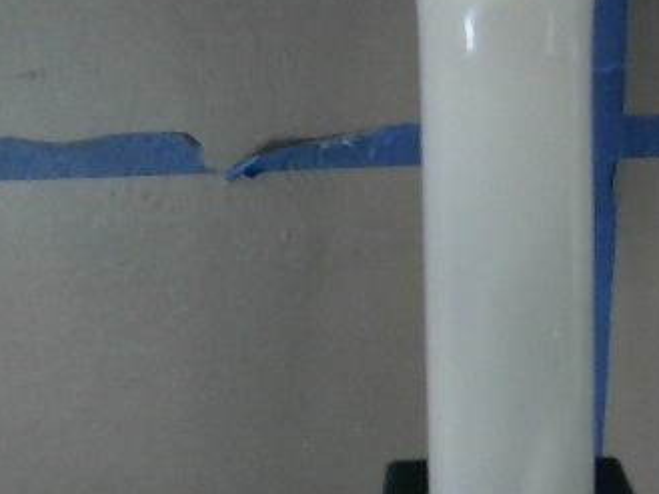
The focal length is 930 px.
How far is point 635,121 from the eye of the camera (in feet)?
0.605

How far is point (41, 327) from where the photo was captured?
8.84 inches

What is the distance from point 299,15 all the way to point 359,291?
0.065 metres

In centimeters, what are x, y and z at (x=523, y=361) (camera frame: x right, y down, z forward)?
(2.7, 1.6, 12.9)

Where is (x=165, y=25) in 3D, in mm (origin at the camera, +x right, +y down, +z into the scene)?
(-32, -44, 185)

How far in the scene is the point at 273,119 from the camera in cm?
19.3

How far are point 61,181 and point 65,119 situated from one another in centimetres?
1.5

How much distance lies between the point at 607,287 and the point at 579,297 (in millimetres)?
80

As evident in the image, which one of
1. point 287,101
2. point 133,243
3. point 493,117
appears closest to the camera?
point 493,117

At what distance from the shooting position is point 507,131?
12.4cm

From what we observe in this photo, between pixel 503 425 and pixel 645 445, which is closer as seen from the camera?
pixel 503 425

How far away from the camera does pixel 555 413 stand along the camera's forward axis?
13.0cm

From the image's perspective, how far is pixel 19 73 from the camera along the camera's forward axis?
193 millimetres

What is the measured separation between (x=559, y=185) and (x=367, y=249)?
0.084 metres

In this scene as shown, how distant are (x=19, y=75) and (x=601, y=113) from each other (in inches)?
4.66

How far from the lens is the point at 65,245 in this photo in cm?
21.3

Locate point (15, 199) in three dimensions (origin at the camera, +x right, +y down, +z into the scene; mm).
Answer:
(-67, -11, 208)

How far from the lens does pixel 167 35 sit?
0.186 m

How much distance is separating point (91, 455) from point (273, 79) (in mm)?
112

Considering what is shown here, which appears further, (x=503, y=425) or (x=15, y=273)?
(x=15, y=273)

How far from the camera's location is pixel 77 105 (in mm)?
195

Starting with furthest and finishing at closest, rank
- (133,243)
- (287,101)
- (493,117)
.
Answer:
(133,243), (287,101), (493,117)
